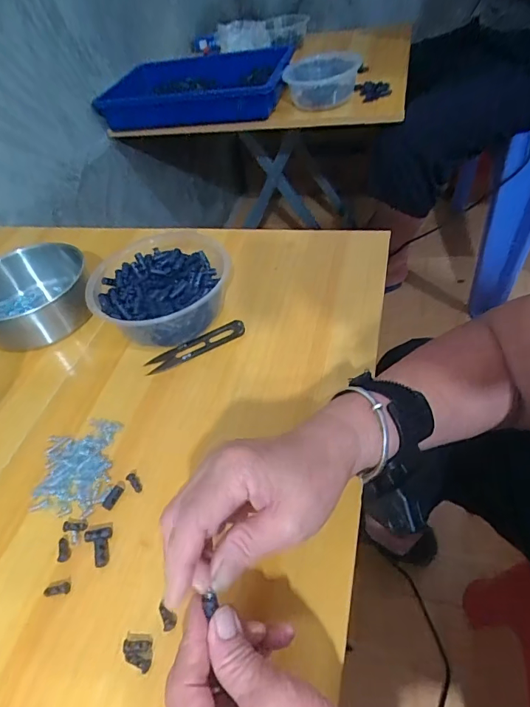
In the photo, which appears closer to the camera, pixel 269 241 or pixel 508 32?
pixel 269 241

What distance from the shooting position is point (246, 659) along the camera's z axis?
21.3cm

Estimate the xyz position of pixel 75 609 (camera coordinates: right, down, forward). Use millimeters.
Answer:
(-123, 166, 290)

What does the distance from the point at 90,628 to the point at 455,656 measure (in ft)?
1.841

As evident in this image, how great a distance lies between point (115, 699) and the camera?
0.256 m

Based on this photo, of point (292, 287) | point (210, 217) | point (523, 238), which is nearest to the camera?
point (292, 287)

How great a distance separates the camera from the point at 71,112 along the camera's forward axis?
2.339ft

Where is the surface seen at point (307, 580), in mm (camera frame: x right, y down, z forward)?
(27, 143, 281)

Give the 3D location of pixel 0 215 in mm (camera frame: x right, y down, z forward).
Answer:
(-382, -200, 647)

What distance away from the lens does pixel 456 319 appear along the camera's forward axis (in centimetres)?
98.9

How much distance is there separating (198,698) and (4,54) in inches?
30.15

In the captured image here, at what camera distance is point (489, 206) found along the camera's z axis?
2.972ft

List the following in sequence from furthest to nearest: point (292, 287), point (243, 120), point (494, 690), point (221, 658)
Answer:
point (243, 120)
point (494, 690)
point (292, 287)
point (221, 658)

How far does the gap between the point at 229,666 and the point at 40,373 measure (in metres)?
0.334

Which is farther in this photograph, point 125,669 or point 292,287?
point 292,287

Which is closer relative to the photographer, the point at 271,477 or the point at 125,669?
the point at 271,477

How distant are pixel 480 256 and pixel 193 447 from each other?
88.2cm

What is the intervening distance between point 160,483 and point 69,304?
0.246 meters

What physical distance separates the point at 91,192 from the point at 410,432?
2.414 feet

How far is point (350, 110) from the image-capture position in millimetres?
703

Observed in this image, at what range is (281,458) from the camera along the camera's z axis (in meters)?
0.238

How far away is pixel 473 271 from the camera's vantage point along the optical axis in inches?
40.75

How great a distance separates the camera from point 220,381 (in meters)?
0.400
